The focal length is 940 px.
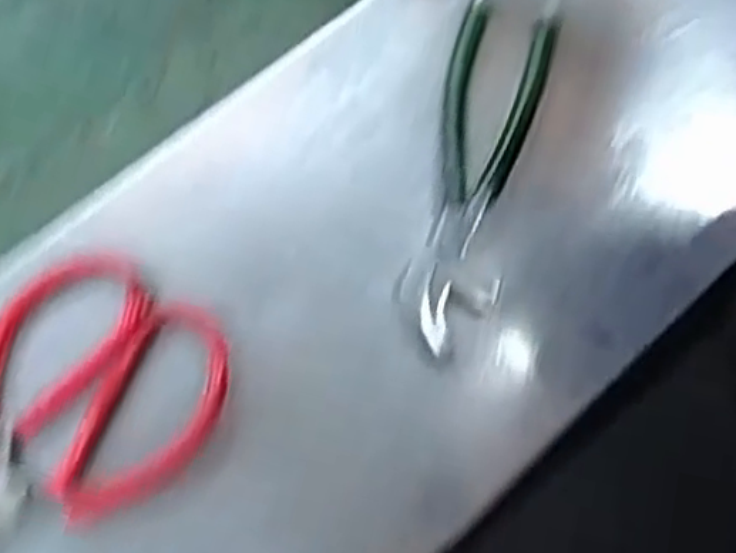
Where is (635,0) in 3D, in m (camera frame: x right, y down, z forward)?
(0.152, -0.157, 0.510)

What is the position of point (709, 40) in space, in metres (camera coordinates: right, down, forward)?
(0.194, -0.134, 0.507)

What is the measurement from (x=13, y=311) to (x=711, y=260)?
33.4cm

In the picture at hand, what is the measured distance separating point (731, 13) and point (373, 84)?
20.6 cm

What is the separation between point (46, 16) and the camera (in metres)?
0.504

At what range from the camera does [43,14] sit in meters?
0.504

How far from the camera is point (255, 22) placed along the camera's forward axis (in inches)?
20.92

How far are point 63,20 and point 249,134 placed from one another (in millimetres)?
124

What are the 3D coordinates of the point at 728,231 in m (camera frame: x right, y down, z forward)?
(0.191, -0.024, 0.482)

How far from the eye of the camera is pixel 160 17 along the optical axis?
0.524 m

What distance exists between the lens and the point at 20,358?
0.442 m

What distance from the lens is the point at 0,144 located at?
1.651ft

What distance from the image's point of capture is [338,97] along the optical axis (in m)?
0.479

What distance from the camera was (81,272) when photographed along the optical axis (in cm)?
45.0

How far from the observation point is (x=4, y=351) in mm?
440
